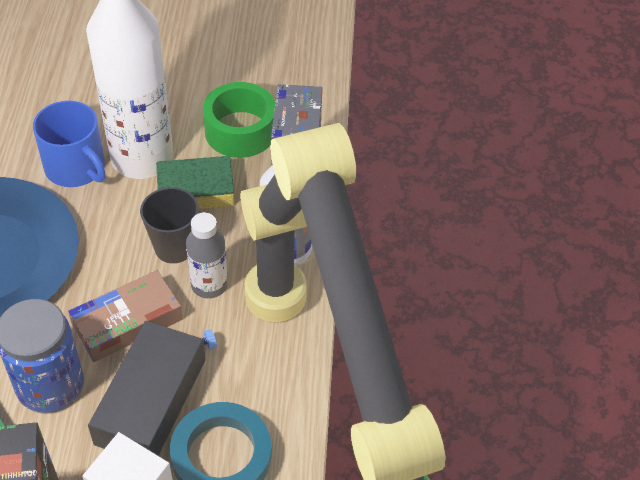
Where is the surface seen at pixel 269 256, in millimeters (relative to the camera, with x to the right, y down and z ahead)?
(-59, 19, 1279)

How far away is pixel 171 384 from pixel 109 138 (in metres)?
0.385

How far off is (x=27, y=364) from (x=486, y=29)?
186.6cm

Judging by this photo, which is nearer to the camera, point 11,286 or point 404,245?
point 11,286

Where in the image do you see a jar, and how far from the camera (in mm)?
(40, 355), 1183 mm

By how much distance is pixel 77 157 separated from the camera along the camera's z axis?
4.744 feet

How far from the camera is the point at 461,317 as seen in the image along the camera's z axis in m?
2.224

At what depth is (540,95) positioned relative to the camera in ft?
8.610

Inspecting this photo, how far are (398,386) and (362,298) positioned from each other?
0.083 meters

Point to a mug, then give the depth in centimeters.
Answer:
[73,157], 144.3 centimeters

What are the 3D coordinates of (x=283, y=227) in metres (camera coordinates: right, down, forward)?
(-0.041, -0.014, 1.226)

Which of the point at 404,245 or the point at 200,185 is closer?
the point at 200,185

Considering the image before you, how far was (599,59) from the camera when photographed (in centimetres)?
270.8

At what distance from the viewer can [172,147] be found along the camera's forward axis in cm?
151.6

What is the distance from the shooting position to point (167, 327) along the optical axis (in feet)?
4.249

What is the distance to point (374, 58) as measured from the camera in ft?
8.820

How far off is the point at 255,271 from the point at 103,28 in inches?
13.72

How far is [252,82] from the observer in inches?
63.85
